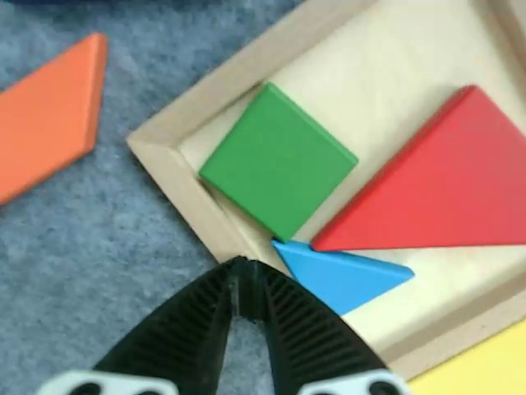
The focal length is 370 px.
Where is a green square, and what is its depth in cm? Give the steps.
Position in the image: (278, 161)
Endpoints: (233, 127), (321, 203)
Span in the image = sqrt((321 - 233)^2 + (203 - 127)^2) = 116 px
Actual span: about 3.6 cm
Depth = focal length * actual span / span in the image = 370 * 3.6 / 116 = 11.5 cm
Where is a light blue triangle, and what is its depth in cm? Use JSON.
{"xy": [341, 275], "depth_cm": 12.2}
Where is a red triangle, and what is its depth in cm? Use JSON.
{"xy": [440, 198], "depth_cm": 11.3}
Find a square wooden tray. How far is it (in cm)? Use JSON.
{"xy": [177, 176], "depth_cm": 11.5}
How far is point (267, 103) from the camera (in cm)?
10.9
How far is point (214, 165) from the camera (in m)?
0.11
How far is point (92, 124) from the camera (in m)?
0.11
